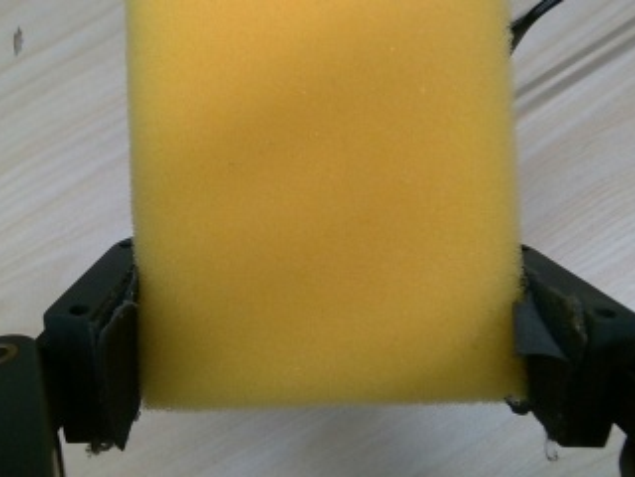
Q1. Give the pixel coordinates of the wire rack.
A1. I don't see a wire rack.

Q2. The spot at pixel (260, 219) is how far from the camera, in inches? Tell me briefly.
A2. Around 3.0 inches.

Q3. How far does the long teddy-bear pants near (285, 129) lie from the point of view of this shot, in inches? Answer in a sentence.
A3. The camera can't see the long teddy-bear pants from here.

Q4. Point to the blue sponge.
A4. I don't see any blue sponge in this image.

